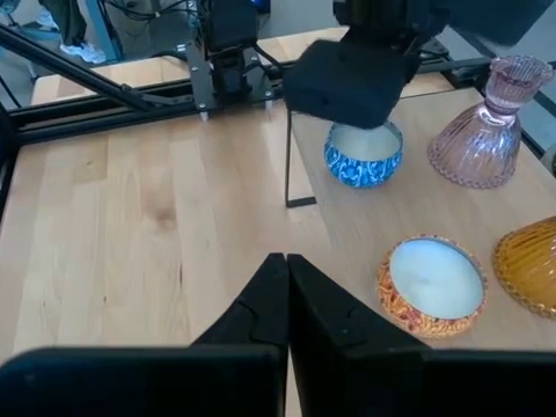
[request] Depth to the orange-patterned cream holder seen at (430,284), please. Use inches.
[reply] Estimated at 9.2in.
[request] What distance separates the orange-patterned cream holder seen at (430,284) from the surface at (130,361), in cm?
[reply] The distance is about 22.9cm.
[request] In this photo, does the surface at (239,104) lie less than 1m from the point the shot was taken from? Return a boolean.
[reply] true
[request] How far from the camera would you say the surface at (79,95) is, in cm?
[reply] It's roughly 63.0cm from the lens.
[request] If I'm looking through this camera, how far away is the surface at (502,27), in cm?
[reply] I'd estimate 21.1cm.
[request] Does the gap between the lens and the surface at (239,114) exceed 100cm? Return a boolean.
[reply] false
